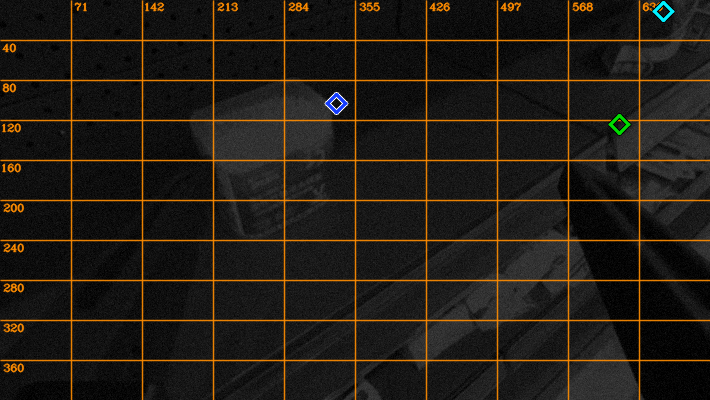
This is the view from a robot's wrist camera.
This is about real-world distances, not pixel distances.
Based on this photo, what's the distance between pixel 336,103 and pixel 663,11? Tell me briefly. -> The distance is about 34.4 cm.
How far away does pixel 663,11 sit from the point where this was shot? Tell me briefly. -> That's 44.8 cm.
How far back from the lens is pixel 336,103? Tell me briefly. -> I'd estimate 48.2 cm.
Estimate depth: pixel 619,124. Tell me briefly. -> I'd estimate 43.4 cm.
